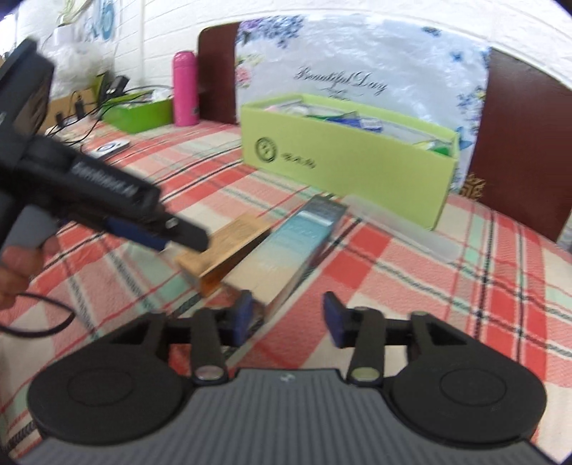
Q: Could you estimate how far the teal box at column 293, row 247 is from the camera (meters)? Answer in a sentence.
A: In this image, the depth of the teal box at column 293, row 247 is roughly 0.209m.
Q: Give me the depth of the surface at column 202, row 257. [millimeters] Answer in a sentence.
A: Looking through the camera, the surface at column 202, row 257 is about 192mm away.
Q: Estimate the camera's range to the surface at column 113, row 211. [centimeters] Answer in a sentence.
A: Looking through the camera, the surface at column 113, row 211 is about 11.2cm away.
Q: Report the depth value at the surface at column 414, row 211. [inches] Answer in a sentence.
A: The distance from the camera to the surface at column 414, row 211 is 10.3in.
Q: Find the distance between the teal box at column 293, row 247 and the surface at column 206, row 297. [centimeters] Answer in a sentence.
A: The 3D distance between the teal box at column 293, row 247 and the surface at column 206, row 297 comes to 7.8cm.
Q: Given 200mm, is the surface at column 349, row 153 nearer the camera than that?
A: nope
